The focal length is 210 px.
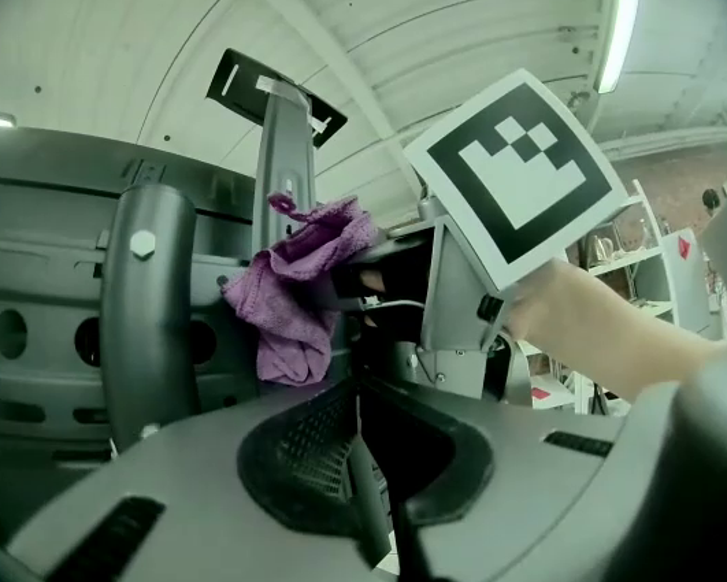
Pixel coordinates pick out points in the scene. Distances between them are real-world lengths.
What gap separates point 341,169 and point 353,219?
2.032m

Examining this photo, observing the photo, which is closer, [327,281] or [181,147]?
[327,281]

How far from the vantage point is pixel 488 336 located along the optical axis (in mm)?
92

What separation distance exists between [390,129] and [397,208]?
1.252 meters

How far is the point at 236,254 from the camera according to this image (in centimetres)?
23.5

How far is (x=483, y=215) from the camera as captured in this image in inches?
3.11

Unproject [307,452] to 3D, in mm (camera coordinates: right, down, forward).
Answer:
(-17, 50, 54)

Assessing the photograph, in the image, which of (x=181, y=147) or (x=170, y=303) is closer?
(x=170, y=303)

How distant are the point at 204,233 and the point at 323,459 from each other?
26.7 centimetres

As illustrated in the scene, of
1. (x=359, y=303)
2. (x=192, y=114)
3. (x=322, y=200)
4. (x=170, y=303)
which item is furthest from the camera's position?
(x=322, y=200)

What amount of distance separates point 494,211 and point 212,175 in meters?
0.366

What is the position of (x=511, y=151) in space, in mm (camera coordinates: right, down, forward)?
(65, -60, 68)

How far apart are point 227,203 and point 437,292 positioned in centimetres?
30.0

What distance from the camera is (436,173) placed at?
8.3cm

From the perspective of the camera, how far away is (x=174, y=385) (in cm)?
7.4

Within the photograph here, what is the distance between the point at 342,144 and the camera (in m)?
1.495

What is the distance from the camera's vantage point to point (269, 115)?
0.198 metres

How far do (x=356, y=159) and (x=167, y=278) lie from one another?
2000mm

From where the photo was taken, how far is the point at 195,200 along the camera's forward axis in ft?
0.678

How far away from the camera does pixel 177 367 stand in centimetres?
7.8

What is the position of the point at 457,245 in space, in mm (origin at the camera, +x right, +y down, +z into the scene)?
(43, -20, 88)

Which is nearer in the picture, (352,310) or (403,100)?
(352,310)

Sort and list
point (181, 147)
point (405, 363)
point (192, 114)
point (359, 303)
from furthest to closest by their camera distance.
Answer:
point (181, 147)
point (192, 114)
point (405, 363)
point (359, 303)
